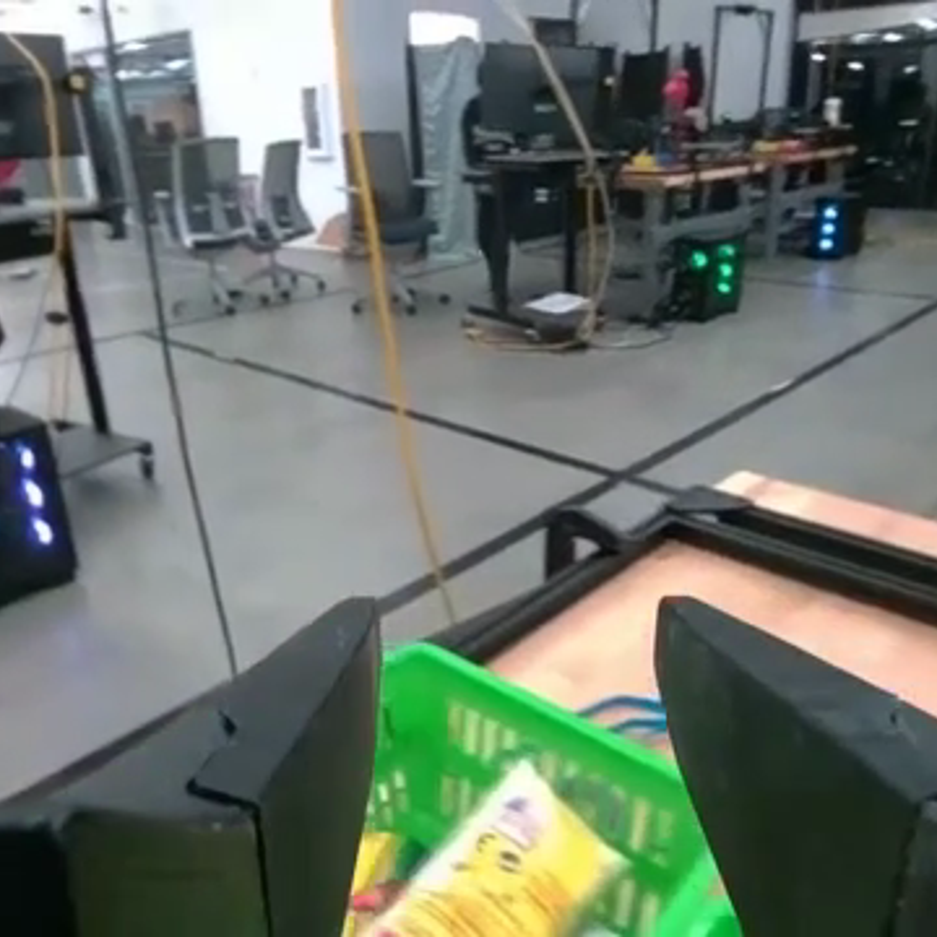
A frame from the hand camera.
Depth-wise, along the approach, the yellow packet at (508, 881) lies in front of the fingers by 4.3cm.
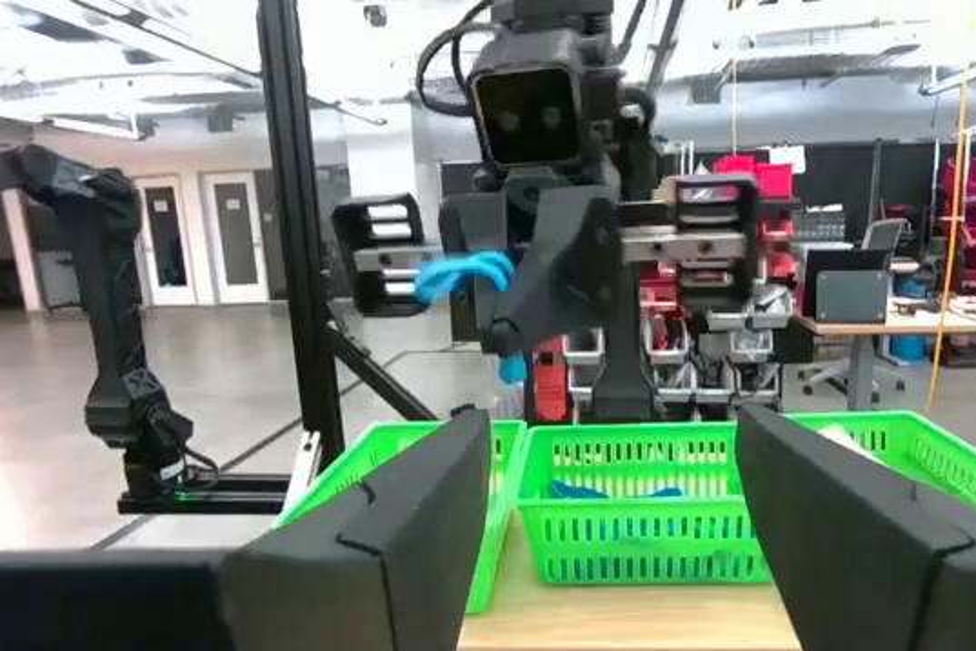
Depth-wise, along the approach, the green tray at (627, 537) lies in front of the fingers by 15.0cm.
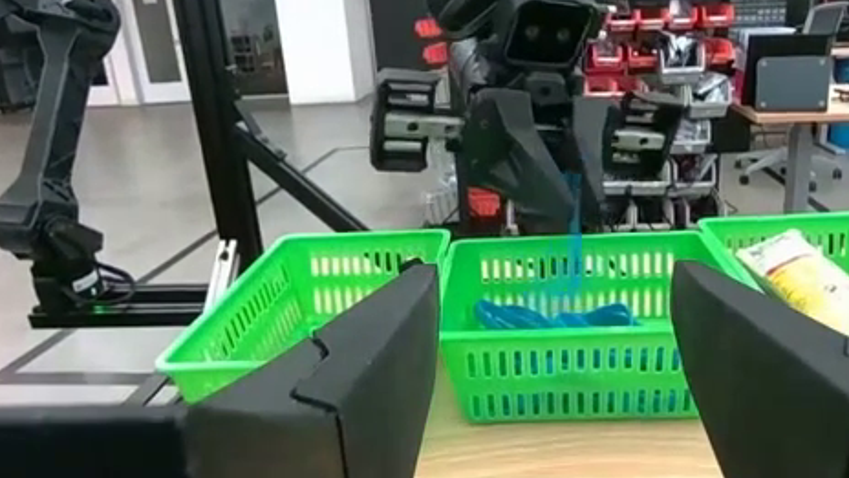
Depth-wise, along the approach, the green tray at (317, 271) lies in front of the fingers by 24.4cm.
